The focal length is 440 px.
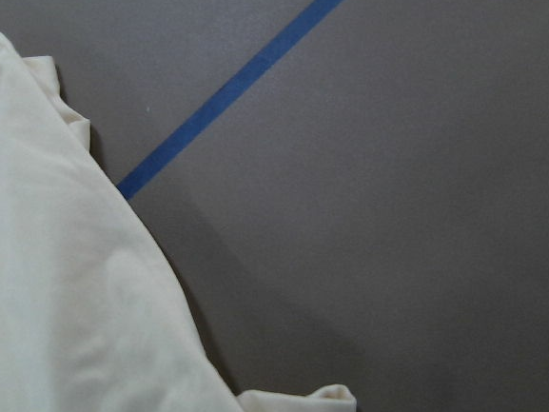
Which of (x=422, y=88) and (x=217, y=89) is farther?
(x=217, y=89)

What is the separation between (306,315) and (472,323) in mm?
62

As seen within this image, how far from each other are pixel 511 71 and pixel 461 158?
42mm

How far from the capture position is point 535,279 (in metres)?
0.16

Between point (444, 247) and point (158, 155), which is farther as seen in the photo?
point (158, 155)

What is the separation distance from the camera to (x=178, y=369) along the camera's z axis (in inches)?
6.55

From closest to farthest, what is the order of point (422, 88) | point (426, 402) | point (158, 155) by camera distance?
point (426, 402)
point (422, 88)
point (158, 155)

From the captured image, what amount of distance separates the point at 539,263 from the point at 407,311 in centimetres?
5.1

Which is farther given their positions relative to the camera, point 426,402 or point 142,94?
point 142,94

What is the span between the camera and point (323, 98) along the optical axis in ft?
0.64

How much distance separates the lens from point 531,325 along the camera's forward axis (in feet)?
0.52

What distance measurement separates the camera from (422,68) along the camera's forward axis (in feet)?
0.61

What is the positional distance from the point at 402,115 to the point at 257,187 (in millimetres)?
69

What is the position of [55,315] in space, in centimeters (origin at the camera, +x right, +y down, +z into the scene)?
(-8.8, 4.4, 17.8)

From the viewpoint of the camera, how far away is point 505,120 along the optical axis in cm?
17.6

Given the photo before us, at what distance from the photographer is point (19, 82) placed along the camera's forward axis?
207 millimetres

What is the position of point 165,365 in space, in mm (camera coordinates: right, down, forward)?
(-42, 61, 168)

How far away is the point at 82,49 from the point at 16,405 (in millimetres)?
170

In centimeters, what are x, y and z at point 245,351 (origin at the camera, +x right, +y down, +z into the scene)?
(-1.2, 5.9, 17.8)

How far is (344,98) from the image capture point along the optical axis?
19.2cm

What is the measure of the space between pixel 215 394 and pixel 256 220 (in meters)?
0.07

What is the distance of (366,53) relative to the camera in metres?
0.19

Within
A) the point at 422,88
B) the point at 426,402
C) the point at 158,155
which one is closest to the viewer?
the point at 426,402
